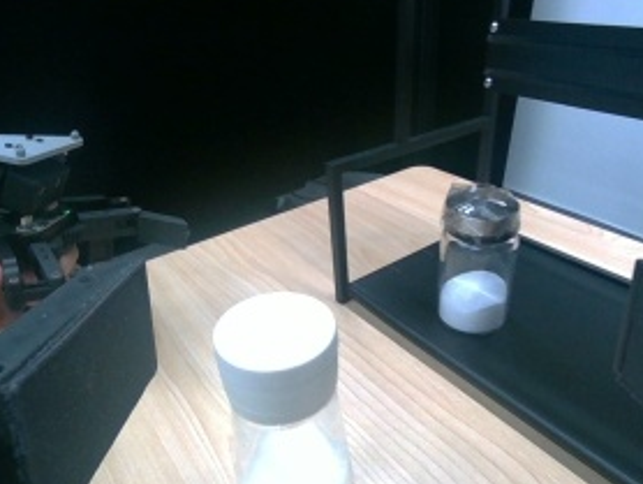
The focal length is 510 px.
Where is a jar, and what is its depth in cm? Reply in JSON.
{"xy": [482, 211], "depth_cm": 39.5}
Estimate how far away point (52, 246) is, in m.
0.365
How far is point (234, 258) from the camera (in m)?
0.626
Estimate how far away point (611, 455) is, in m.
0.325
